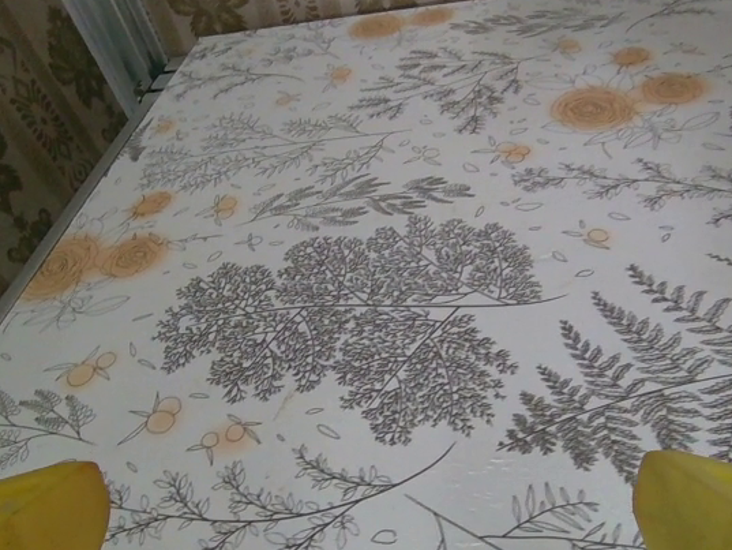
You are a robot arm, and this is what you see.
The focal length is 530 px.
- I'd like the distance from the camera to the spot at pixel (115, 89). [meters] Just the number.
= 0.444
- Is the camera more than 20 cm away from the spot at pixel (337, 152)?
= yes
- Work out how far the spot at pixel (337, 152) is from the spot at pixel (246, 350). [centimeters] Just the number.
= 12.9
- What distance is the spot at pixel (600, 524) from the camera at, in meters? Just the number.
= 0.144
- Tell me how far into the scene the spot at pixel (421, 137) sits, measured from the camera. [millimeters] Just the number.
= 283
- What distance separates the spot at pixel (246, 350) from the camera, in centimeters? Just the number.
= 20.7
